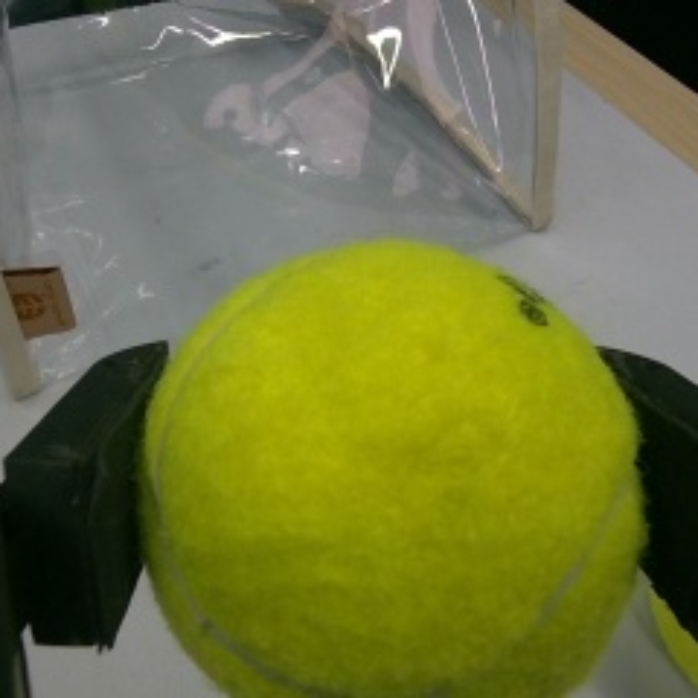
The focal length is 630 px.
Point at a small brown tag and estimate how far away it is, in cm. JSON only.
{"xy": [33, 283], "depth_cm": 20.0}
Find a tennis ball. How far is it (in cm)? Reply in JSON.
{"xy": [394, 513], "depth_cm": 6.4}
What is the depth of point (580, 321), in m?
0.275
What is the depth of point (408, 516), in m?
0.064
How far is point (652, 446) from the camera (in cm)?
8.0
